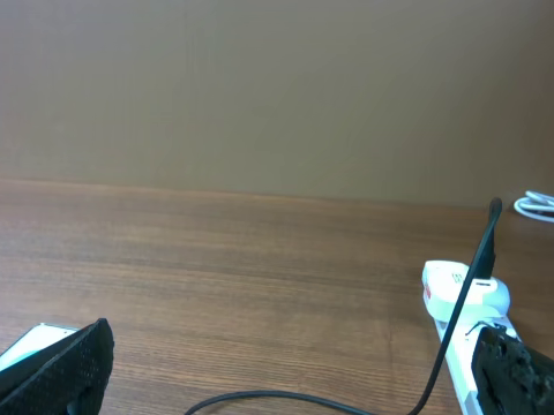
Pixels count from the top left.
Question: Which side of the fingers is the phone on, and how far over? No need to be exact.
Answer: left by 23 cm

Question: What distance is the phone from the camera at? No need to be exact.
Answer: approx. 33 cm

